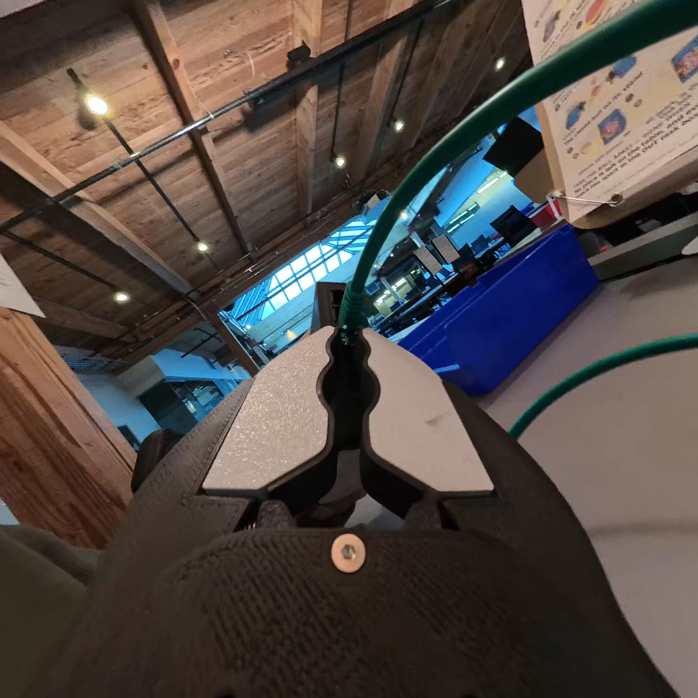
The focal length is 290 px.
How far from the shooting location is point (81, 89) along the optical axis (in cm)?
207.1

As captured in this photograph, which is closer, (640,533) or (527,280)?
(640,533)

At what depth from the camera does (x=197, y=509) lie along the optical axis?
0.060m

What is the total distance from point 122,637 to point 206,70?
3.632 m

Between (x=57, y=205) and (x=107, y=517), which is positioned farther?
(x=57, y=205)

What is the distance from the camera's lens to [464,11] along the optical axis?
366.8 centimetres

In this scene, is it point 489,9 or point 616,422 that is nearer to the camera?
point 616,422

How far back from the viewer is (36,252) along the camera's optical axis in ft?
9.425

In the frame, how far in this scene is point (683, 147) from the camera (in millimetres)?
254

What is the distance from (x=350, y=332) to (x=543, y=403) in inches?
4.52

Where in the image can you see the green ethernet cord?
(381,241)

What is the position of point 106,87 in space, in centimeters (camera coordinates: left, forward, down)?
(178.2, 215.4, -192.6)

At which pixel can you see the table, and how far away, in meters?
(623, 472), 0.168 meters

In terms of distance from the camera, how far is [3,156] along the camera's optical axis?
1866mm

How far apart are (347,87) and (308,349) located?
4846mm

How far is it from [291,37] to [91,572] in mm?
3950

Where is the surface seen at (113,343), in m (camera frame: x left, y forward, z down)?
(3.831, 4.759, -0.086)

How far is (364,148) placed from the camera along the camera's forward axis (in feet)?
15.893

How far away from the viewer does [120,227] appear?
2.978 meters
